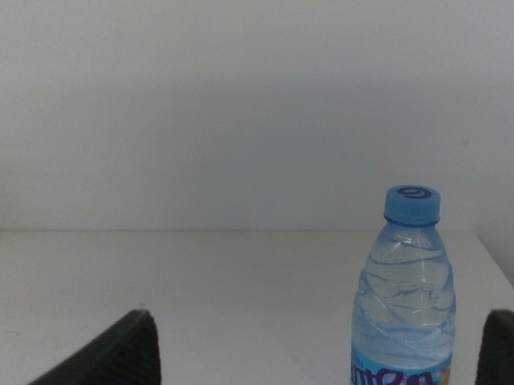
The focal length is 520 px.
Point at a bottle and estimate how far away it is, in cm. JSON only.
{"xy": [404, 298], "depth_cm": 30.4}
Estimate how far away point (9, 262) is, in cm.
58.9
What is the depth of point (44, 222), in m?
0.659
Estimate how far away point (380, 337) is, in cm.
31.2
